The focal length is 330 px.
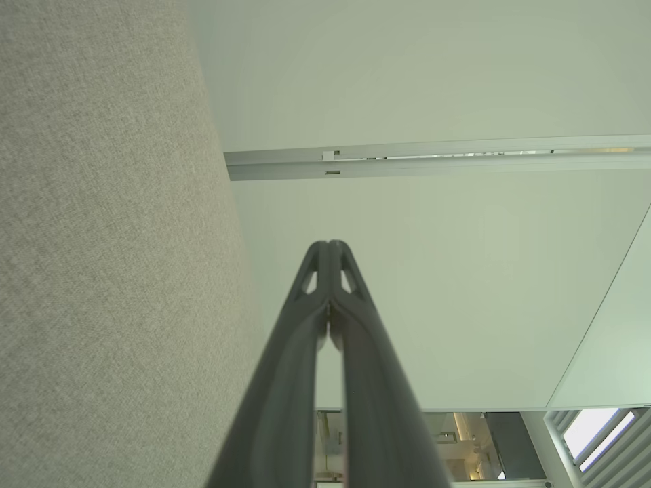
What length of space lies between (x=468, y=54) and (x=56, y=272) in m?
0.656

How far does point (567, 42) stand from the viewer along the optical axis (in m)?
0.534

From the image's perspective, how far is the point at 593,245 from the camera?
0.748 meters

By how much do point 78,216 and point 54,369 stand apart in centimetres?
7.8

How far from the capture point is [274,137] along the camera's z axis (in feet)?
2.218

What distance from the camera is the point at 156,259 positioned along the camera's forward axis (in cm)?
23.8

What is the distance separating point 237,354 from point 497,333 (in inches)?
31.17

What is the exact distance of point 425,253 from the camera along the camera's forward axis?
80.4 centimetres

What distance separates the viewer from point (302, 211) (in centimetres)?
77.2

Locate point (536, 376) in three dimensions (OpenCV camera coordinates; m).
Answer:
(0.637, 0.402, 1.007)

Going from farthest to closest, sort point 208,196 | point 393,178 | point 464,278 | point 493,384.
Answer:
point 493,384 > point 464,278 > point 393,178 > point 208,196

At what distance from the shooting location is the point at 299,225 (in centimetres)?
79.3

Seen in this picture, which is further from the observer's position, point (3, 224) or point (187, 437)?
point (187, 437)

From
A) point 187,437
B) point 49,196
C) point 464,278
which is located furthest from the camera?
point 464,278

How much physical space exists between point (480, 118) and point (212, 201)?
534 millimetres

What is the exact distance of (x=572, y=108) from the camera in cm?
59.2

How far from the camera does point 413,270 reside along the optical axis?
0.834m

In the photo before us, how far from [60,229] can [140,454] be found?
0.534 feet

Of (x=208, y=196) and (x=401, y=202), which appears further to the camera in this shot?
(x=401, y=202)

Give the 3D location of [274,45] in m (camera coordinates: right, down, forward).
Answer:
(-0.093, -0.363, 0.583)

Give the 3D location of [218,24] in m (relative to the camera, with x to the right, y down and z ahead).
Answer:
(-0.193, -0.396, 0.567)

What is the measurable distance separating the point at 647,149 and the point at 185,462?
0.900 metres

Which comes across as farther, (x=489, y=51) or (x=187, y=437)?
(x=489, y=51)
